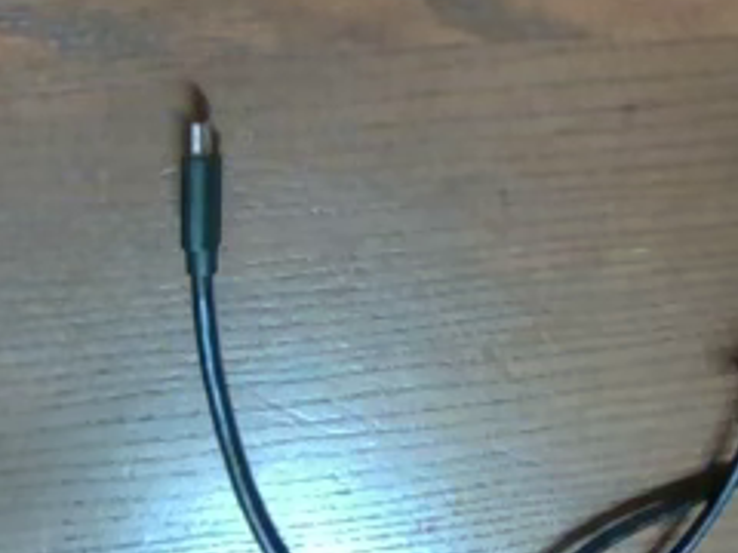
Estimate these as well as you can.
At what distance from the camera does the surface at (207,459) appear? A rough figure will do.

About 25 cm.

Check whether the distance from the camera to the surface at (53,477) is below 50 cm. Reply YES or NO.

YES.

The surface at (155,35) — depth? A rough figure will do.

About 23 cm.

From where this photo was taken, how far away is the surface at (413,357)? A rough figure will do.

About 25 cm.

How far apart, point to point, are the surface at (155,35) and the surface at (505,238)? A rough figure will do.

About 9 cm.

